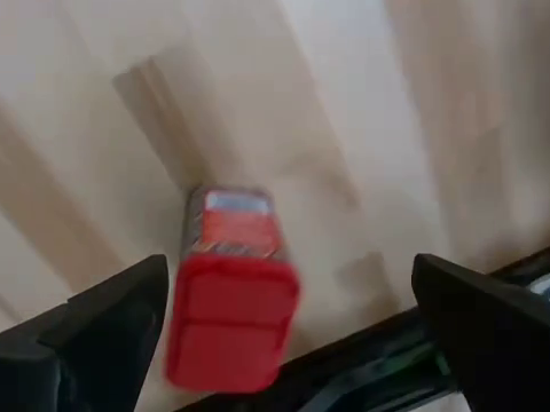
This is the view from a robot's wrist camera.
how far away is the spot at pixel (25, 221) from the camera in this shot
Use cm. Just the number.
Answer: 20
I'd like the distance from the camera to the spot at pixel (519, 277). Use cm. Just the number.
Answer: 25
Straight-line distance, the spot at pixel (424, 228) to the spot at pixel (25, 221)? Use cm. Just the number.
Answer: 24
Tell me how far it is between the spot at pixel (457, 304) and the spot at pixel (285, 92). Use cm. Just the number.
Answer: 14
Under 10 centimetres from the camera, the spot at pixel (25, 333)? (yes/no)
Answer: yes
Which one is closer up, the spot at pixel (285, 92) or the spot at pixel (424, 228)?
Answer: spot at pixel (285, 92)
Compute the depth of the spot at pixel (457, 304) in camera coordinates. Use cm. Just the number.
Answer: 9
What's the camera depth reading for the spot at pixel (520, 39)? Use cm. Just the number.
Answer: 20
